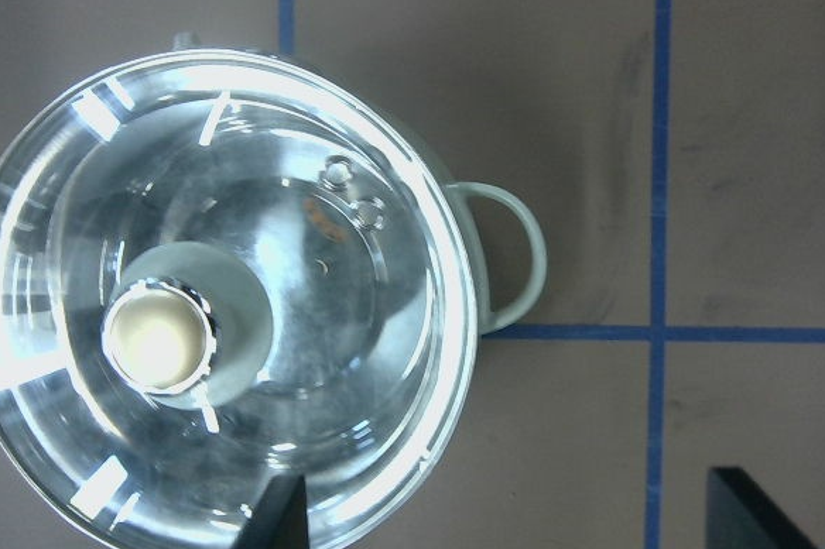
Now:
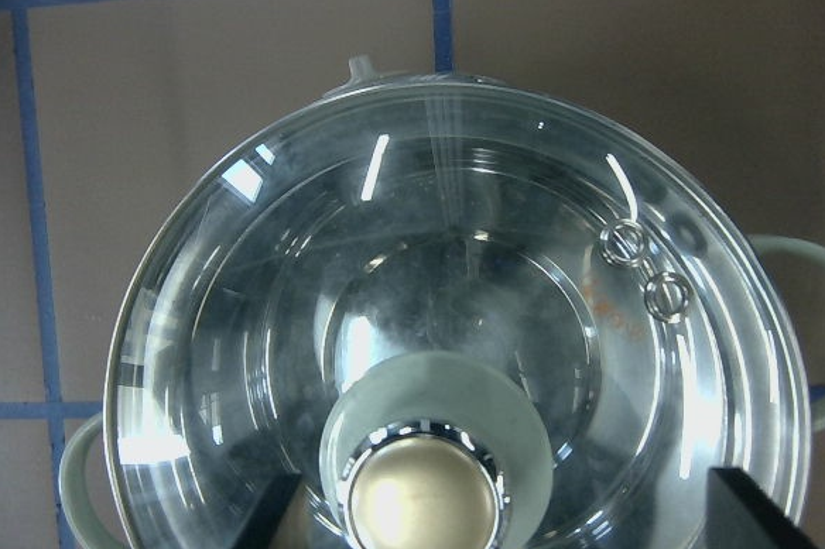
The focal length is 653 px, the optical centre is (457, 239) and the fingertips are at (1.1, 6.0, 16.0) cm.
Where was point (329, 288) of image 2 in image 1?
[171, 213]
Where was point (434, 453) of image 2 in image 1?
[175, 305]
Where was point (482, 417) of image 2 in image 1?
[220, 288]
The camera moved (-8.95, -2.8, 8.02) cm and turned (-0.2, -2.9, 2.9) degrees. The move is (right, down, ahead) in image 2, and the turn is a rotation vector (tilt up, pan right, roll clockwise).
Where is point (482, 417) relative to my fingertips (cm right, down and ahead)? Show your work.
In image 1: (220, 288)
Lens distortion: small
With the camera's turn undone = (220, 288) rotated by (0.2, 2.9, -2.9) degrees = (259, 296)
Parallax in x = 259 - 482 = -223 px
Pixels from centre = 259 - 457 = -198 px
Depth = (focal length × move right - pixels from centre × move ahead) / parallax = (653 × (-8.95) - (-198) × 8.02) / (-223) = (-5844.35 - (-1587.96)) / (-223) = -4256.39 / (-223) = 19.1 cm
Right of the camera = (x - centre x) × depth / focal length = (482 - 457) × 19.1 / 653 = 0.7 cm
Down from the camera = (y - centre y) × depth / focal length = (417 - 239) × 19.1 / 653 = 5.2 cm
Offset = (right, down, depth) - fingertips = (0.7, 5.2, 19.1) - (1.1, 6.0, 16.0) = (-0.4, -0.8, 3.1) cm
Would closing now pinch that exact spot? no
